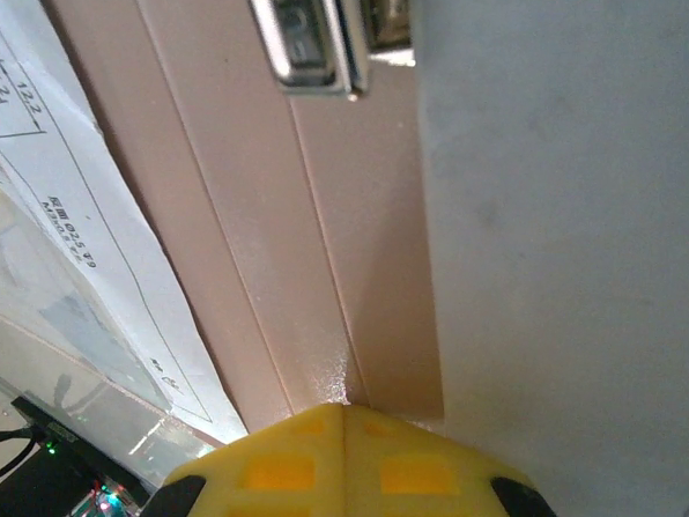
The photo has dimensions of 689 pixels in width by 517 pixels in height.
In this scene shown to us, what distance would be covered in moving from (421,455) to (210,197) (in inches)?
2.09

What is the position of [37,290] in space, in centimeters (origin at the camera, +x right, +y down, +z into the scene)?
(-11.2, 1.2, 16.3)

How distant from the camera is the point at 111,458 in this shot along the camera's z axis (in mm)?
349

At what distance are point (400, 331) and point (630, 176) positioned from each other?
0.039 metres

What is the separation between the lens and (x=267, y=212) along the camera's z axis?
69 millimetres

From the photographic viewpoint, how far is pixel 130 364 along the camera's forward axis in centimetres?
15.5

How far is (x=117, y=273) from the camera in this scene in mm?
111

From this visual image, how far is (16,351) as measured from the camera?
0.281 metres

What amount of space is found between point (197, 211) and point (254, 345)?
33 millimetres

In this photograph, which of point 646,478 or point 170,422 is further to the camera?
point 170,422

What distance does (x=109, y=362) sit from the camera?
0.169 m

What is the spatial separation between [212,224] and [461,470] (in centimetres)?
5.6

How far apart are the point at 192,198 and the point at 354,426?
4.8 cm

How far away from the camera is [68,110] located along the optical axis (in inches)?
3.07

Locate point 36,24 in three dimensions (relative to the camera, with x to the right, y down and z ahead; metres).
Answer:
(-0.047, -0.036, 0.069)

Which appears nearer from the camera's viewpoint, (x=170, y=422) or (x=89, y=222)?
(x=89, y=222)

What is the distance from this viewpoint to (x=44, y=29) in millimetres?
68

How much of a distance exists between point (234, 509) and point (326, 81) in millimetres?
53

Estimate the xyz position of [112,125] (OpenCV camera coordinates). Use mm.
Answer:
(-39, -22, 76)

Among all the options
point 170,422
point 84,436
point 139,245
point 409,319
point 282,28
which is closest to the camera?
point 282,28

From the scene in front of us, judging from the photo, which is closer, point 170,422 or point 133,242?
point 133,242

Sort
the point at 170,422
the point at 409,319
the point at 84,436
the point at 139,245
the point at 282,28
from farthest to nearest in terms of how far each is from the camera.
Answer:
the point at 84,436 > the point at 170,422 > the point at 139,245 > the point at 409,319 > the point at 282,28

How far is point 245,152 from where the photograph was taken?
0.064 m
